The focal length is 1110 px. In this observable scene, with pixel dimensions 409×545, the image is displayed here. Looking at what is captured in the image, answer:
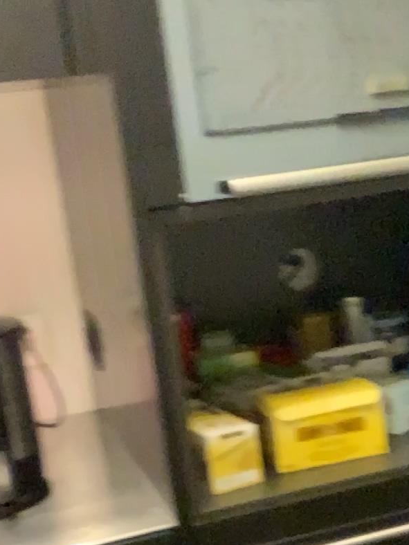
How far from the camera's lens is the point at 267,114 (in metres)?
1.32

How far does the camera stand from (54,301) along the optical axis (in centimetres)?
187

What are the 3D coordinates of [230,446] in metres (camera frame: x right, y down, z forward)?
(0.03, 0.22, 1.40)

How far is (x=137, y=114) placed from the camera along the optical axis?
1303mm

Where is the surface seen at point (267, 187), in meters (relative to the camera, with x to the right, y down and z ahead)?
(0.07, -0.10, 1.30)

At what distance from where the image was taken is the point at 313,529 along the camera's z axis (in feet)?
4.50

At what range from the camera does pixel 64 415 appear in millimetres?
1829

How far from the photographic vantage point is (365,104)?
1343mm

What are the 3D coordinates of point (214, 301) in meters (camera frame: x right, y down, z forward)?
(0.02, 0.05, 1.88)

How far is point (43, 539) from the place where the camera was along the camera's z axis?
133cm

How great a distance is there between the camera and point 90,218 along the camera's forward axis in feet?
5.52

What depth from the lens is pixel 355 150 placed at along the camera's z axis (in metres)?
1.34
